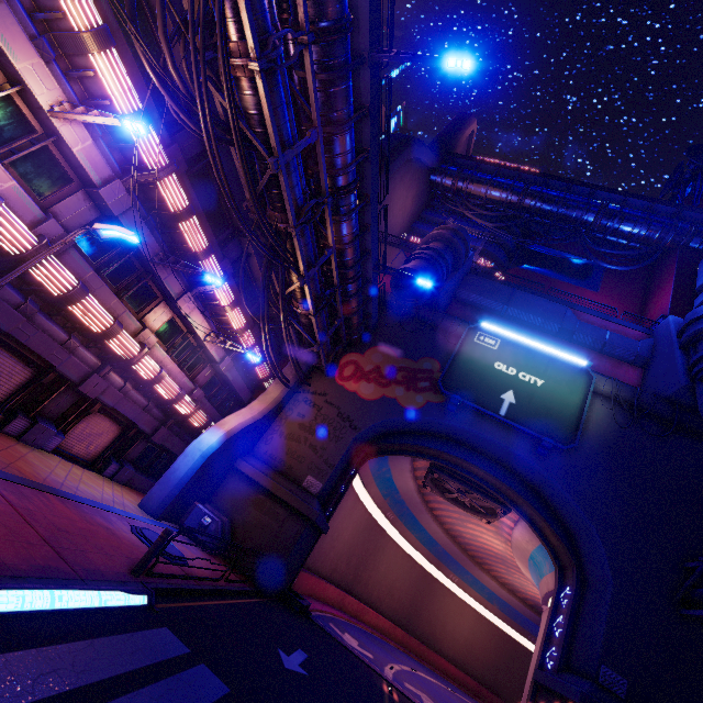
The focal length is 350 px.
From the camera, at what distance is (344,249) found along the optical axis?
660 inches

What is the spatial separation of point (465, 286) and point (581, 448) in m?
14.1

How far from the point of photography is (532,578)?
95.3ft

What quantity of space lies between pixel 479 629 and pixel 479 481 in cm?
3412

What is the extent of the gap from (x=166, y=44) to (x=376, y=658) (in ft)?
93.8

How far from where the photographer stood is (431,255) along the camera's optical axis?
869 inches

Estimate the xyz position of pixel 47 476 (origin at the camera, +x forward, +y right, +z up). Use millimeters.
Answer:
(10312, -8911, -3658)

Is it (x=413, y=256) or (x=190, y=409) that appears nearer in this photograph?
(x=190, y=409)

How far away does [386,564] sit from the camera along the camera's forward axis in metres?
35.8

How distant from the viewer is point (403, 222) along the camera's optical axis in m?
42.5

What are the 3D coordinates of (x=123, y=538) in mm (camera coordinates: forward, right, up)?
(9695, -6287, -5166)

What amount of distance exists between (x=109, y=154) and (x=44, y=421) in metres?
9.31

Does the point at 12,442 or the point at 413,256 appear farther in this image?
the point at 413,256

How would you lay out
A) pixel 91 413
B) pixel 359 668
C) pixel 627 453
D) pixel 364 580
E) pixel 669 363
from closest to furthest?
pixel 91 413, pixel 359 668, pixel 627 453, pixel 669 363, pixel 364 580

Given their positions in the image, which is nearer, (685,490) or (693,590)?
(693,590)

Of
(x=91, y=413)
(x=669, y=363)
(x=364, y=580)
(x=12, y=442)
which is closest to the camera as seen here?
(x=12, y=442)

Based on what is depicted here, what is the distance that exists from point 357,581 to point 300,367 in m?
24.0

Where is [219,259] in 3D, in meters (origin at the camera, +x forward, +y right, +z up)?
(16.08, -6.05, 4.20)

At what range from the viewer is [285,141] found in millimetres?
11273

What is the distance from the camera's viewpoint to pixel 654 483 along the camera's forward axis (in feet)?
57.6

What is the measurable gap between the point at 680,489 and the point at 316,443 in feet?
60.4

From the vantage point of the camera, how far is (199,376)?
18734mm

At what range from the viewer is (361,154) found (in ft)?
45.8
